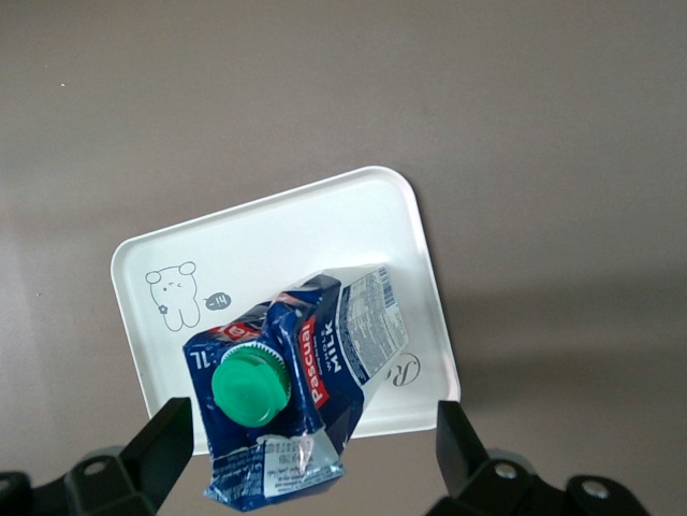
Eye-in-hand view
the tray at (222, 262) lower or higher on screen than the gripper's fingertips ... Higher
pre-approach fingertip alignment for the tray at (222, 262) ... Left by 10 centimeters; up by 3 centimeters
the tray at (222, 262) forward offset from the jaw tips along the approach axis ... 23 centimeters
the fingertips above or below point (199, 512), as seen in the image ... Above
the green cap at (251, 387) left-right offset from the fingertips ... Left by 3 centimeters
